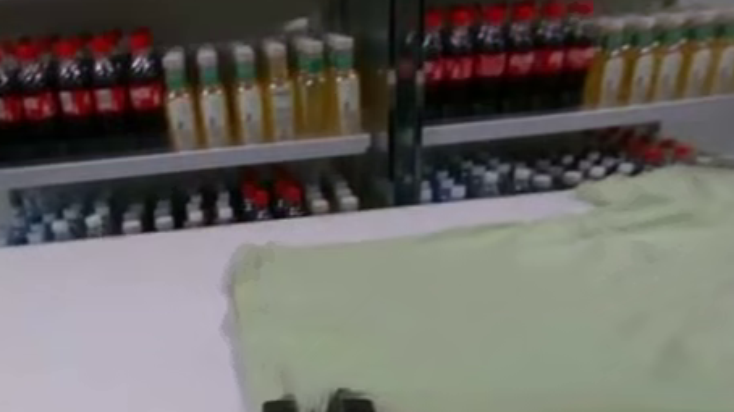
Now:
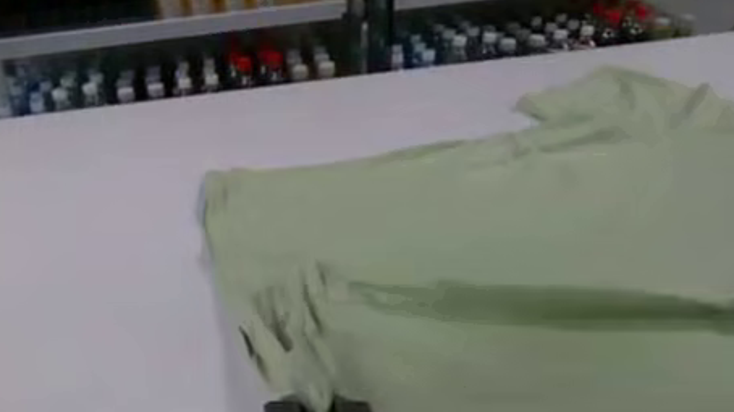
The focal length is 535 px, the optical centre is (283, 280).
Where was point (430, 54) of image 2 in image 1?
[460, 189]
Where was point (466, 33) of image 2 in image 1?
[496, 169]
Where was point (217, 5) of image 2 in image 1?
[234, 139]
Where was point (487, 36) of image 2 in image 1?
[519, 172]
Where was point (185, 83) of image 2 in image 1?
[196, 216]
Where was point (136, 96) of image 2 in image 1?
[143, 228]
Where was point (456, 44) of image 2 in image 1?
[487, 180]
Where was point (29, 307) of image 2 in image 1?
out of view
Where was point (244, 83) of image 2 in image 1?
[260, 216]
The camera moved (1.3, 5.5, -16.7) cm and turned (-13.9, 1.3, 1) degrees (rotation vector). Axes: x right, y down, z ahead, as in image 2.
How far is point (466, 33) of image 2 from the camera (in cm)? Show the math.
Same point in image 1: (496, 169)
Lens distortion: small
Corrected for the turn = (496, 169) rotated by (13.9, -1.3, -1) degrees = (496, 21)
Disparity in x = 496 - 466 = 30 px
Pixels from centre = 496 - 283 = 213 px
Depth = (focal length × move right - pixels from centre × move ahead) / disparity = (535 × 1.3 - 213 × (-16.7)) / 30 = (695.5 - (-3557.1)) / 30 = 4252.6 / 30 = 141.8 cm
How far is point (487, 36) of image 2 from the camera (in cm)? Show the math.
Same point in image 1: (519, 172)
Lens distortion: small
Corrected for the turn = (519, 172) rotated by (13.9, -1.3, -1) degrees = (521, 24)
Disparity in x = 521 - 487 = 34 px
Pixels from centre = 521 - 283 = 238 px
Depth = (focal length × move right - pixels from centre × move ahead) / disparity = (535 × 1.3 - 238 × (-16.7)) / 34 = (695.5 - (-3974.6)) / 34 = 4670.1 / 34 = 137.4 cm
